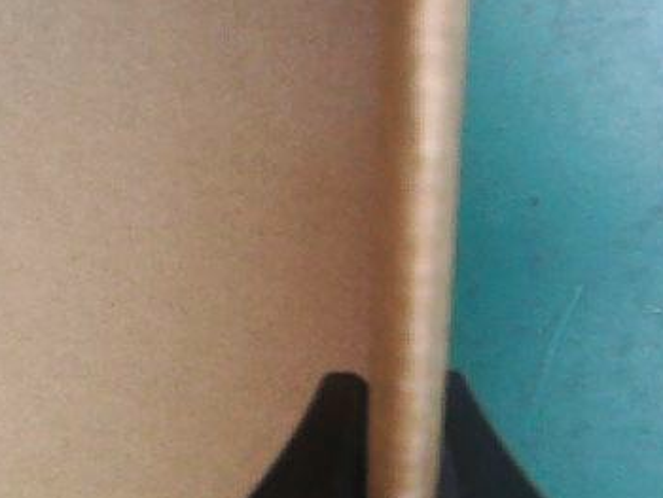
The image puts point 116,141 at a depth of 168 millimeters.
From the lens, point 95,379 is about 183 millimeters away.
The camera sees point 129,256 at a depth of 174 millimeters.
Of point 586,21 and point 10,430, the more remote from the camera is point 10,430.
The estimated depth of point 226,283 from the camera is 173 millimeters.
